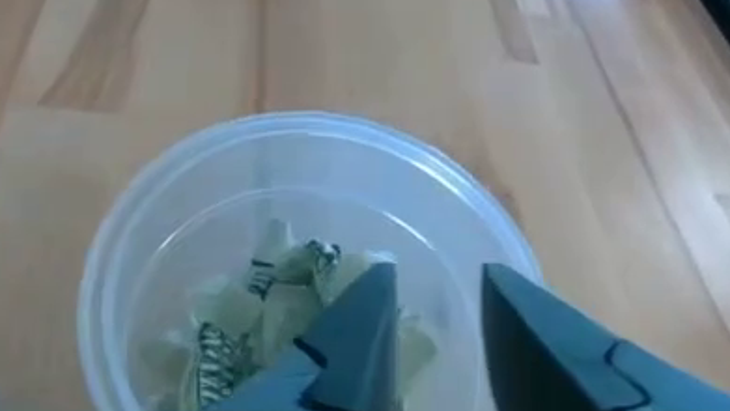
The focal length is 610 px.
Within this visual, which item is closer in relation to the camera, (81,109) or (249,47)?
(81,109)

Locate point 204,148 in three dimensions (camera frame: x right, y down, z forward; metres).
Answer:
(-0.039, -0.014, 0.150)

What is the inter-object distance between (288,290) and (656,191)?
238mm

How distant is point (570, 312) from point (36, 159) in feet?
0.707

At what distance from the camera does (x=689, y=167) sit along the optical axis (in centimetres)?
33.9

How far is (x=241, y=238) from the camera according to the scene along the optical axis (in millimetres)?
178

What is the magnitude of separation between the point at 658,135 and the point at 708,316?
0.391 feet

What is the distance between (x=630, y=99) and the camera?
36.4 cm

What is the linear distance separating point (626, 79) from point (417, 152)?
0.264 meters

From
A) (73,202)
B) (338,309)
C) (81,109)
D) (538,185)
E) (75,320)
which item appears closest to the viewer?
(338,309)

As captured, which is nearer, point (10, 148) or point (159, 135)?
point (10, 148)

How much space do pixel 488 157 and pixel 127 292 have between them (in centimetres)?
20.7

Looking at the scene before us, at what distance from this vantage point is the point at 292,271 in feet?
0.537

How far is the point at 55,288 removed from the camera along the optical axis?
20.7cm

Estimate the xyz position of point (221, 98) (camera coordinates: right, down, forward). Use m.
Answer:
(-0.064, -0.048, 0.275)

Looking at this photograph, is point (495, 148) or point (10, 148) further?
point (495, 148)

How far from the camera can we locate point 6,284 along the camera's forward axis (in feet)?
0.667

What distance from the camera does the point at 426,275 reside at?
0.585ft

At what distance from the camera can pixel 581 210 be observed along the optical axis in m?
0.296

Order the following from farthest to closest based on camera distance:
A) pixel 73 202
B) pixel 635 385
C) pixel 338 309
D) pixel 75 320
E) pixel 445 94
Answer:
pixel 445 94 > pixel 73 202 > pixel 75 320 > pixel 338 309 > pixel 635 385

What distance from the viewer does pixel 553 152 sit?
1.033 feet

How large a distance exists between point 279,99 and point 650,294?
0.637ft

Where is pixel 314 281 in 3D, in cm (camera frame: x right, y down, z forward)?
(-1.3, 1.9, 15.9)
